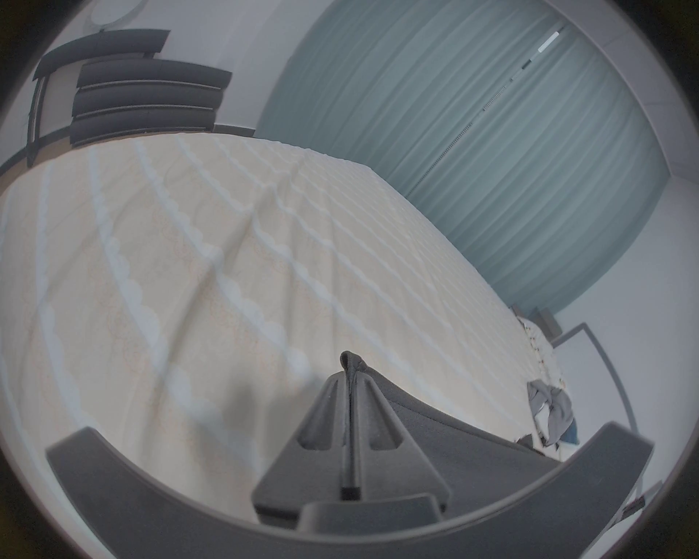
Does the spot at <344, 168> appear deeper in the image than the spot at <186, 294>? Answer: yes
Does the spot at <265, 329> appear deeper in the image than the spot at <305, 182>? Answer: no
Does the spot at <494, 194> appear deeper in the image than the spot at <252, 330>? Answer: yes
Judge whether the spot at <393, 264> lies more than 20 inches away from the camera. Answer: no
